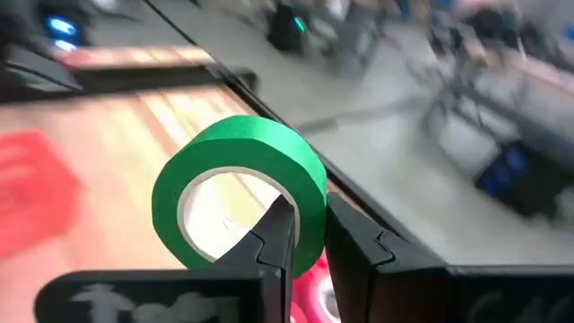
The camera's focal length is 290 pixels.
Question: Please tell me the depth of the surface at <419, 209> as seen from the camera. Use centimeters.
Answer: 185.7 centimeters

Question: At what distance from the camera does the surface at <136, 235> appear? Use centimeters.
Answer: 31.6 centimeters

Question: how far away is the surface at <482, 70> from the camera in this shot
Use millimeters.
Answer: 2625 millimeters

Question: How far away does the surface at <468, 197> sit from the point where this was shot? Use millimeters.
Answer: 2124 millimeters

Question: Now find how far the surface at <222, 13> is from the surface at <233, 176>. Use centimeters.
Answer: 401.7 centimeters

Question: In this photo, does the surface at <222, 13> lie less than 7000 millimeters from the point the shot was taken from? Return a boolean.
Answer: True

